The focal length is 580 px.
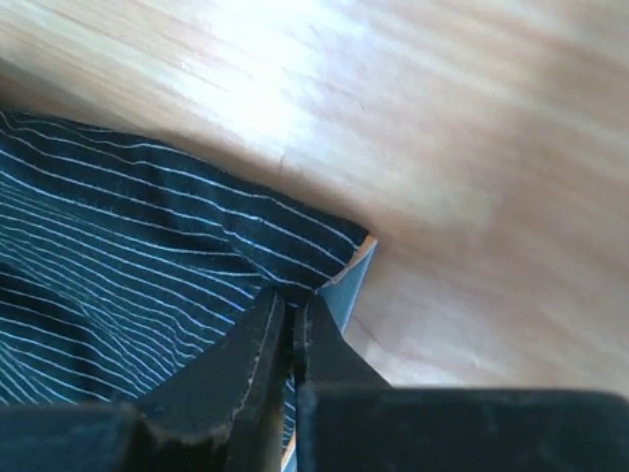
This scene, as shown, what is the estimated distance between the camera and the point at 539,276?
0.126 m

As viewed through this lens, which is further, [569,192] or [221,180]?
[221,180]

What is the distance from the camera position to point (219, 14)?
0.413 ft

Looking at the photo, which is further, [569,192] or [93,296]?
[93,296]

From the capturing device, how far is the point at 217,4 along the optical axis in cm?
12.5

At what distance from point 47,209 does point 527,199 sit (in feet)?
0.430

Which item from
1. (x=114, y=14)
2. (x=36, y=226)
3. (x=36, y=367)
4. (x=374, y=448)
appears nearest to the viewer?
(x=374, y=448)

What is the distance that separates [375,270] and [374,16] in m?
0.060

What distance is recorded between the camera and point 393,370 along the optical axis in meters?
0.157

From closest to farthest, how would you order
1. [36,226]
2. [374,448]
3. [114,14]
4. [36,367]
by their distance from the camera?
[374,448]
[114,14]
[36,226]
[36,367]

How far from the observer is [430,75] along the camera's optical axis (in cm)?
11.4

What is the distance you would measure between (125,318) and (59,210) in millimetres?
39

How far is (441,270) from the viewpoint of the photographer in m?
0.136

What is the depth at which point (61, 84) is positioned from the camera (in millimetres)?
154

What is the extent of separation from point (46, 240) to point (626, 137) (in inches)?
6.22

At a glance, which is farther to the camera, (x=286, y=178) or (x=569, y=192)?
(x=286, y=178)

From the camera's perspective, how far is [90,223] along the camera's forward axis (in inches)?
6.45

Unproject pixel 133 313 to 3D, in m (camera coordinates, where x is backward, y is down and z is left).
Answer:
(-0.178, 0.024, 0.056)

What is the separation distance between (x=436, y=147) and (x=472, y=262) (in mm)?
29

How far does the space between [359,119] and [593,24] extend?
0.048 meters

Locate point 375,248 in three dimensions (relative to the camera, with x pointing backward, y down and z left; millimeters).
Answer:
(-140, 3, -15)

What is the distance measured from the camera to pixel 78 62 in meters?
0.148

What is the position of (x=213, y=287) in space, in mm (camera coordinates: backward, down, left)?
(-159, 14, 28)
